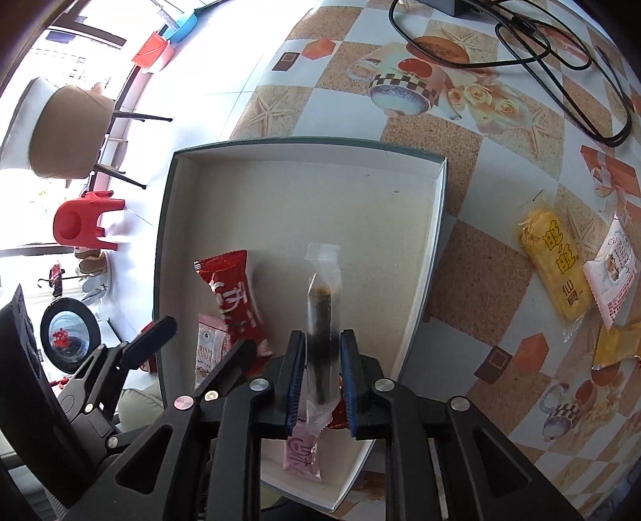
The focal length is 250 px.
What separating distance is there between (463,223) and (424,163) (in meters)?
0.047

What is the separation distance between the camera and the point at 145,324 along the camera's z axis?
1162mm

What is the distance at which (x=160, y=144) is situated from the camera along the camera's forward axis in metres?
1.026

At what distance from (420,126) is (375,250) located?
9.1 centimetres

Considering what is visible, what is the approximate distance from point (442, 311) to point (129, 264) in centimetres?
164.9

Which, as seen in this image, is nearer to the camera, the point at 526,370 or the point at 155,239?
the point at 526,370

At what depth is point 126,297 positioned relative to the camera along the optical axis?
4.060 feet

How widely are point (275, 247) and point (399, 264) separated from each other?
0.086 meters

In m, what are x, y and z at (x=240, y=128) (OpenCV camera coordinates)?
(-0.072, -0.127, 0.180)

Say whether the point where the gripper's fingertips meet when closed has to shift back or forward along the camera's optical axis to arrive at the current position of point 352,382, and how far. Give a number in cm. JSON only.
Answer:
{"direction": "back", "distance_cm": 4.8}

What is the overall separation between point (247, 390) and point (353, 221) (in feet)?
0.381

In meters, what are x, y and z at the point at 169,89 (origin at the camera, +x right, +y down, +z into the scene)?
(-0.989, -1.184, 1.020)

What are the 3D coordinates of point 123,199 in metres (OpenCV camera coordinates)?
(-1.329, -0.497, 1.198)

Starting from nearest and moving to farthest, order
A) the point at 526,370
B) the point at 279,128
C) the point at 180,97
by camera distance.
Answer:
the point at 526,370, the point at 279,128, the point at 180,97

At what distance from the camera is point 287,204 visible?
0.168 m

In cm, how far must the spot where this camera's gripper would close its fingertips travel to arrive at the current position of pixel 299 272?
5.7

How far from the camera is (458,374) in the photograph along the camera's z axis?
0.141 m

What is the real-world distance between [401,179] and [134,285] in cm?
157.6

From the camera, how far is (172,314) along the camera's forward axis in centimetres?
19.9

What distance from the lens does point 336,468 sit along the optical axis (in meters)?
0.172

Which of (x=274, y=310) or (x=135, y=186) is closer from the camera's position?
(x=274, y=310)

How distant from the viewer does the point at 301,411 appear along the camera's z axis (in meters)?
0.170

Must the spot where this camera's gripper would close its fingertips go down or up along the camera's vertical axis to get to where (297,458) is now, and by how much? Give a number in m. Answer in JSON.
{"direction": "down", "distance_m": 0.122}

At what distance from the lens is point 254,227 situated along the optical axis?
0.584 feet

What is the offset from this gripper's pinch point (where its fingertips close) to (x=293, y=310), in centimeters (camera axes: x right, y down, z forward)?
(-2.2, -1.1, 4.2)

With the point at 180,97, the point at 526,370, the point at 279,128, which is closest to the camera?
the point at 526,370
